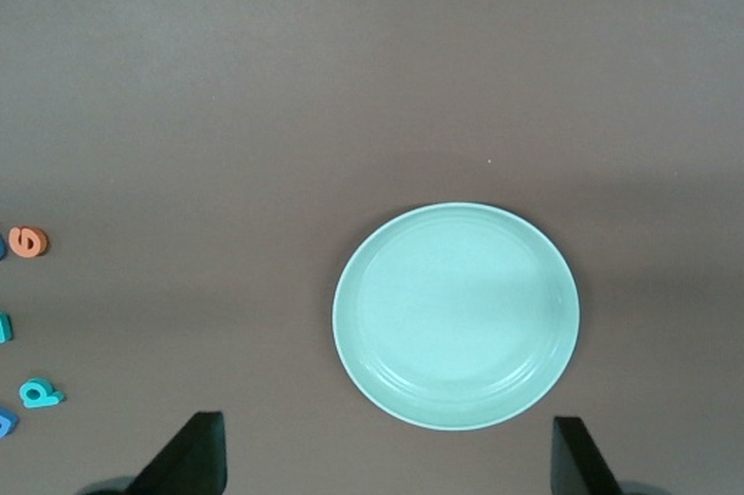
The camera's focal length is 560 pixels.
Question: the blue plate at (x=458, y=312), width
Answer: 19.8cm

